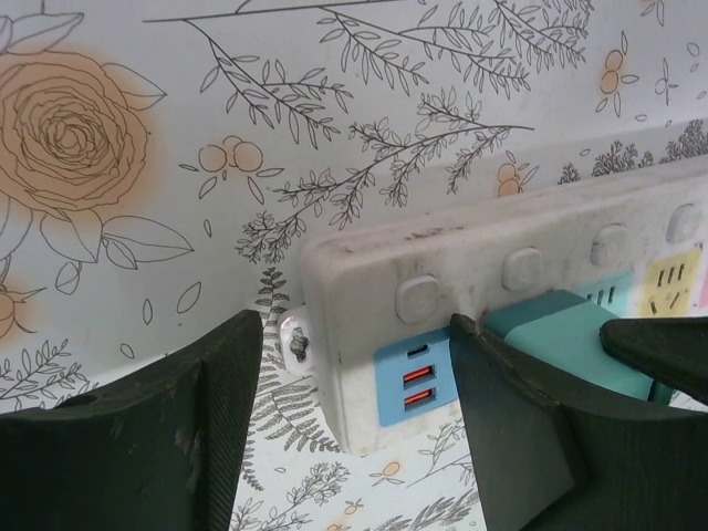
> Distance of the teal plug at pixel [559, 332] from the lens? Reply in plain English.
The teal plug at pixel [559, 332] sits about 0.139 m away.
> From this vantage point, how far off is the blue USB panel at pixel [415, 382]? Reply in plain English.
It's about 0.154 m away.
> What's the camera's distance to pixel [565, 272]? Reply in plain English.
About 0.161 m from the camera.
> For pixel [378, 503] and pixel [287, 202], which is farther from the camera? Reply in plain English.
Pixel [378, 503] is further.
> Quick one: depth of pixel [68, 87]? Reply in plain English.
0.112 m, roughly.
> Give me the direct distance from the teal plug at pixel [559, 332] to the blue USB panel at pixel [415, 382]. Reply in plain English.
Somewhere around 0.051 m.
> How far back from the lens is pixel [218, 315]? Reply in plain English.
I'd estimate 0.149 m.
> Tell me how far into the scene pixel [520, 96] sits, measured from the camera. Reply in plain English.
Its depth is about 0.164 m.
